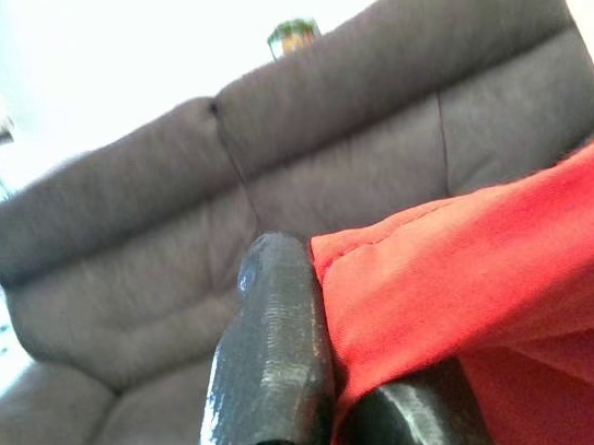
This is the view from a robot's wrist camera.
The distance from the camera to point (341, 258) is 3.0 inches.
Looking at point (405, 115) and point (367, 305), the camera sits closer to point (367, 305).
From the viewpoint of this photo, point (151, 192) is 36.3 inches away.
